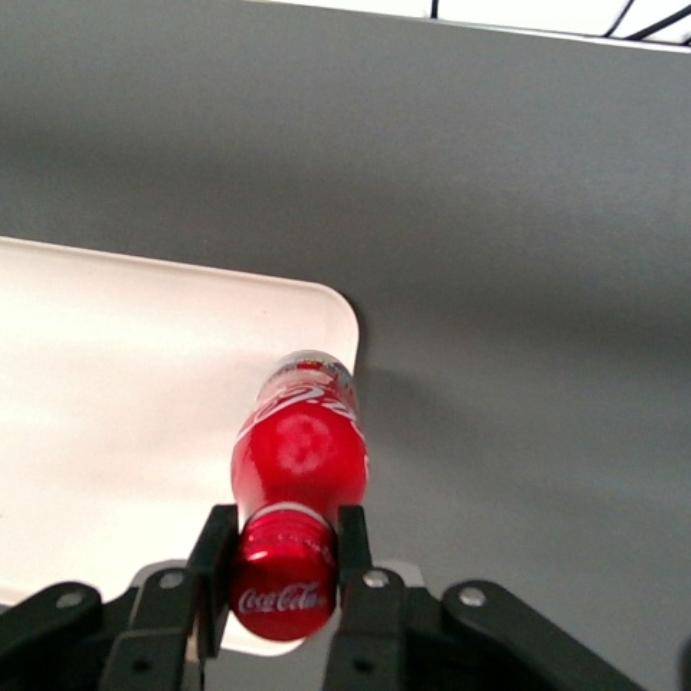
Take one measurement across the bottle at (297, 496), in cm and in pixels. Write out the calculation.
Real size ≈ 4.1 cm
Endpoints: (233, 495), (362, 498)
Apparent size = √((362 − 233)² + (498 − 495)²) = 129 px
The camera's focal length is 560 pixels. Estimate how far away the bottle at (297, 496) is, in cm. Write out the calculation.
Distance from the camera = focal length × real size ÷ apparent size = 560 × 4.1 ÷ 129 = 17.8 cm
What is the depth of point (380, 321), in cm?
37.9
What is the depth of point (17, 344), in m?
0.396
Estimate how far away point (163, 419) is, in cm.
39.2
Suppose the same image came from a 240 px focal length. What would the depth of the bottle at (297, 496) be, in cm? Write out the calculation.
Distance from the camera = focal length × real size ÷ apparent size = 240 × 4.1 ÷ 129 = 7.6 cm
